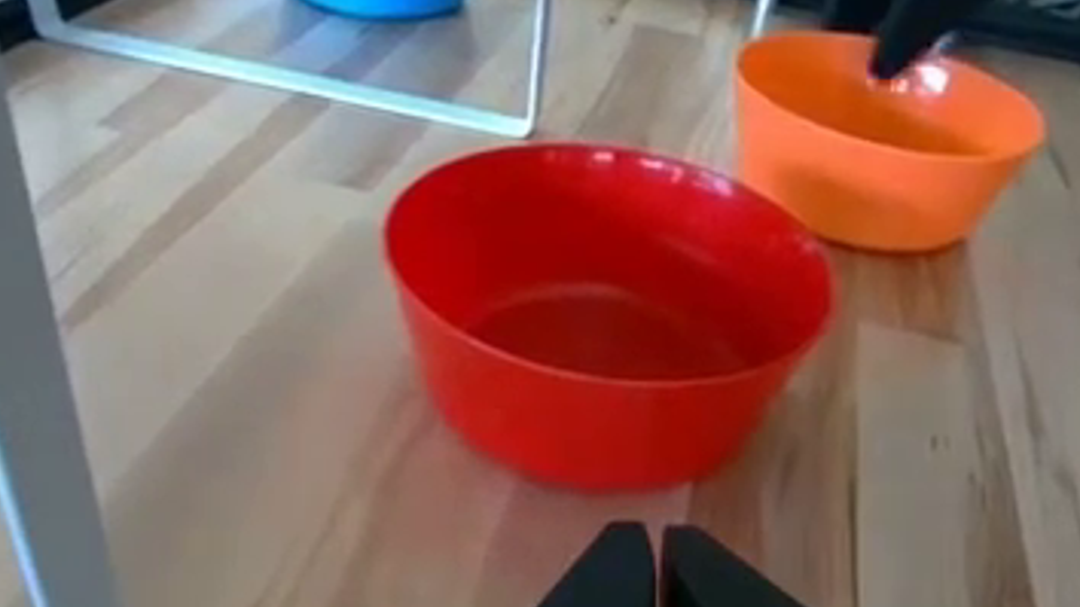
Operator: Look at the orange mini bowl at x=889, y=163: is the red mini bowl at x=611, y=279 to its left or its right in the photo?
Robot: Left
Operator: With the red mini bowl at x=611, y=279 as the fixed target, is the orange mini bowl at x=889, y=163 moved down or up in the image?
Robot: Down
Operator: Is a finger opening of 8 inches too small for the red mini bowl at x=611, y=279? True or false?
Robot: False
